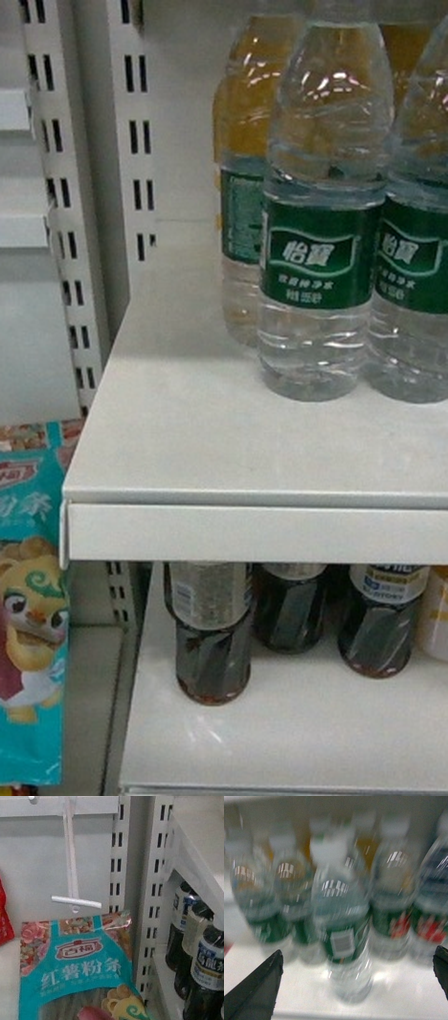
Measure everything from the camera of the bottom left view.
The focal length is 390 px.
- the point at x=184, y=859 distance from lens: 54 cm
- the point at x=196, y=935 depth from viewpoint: 58 cm
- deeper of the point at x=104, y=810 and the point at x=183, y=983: the point at x=183, y=983
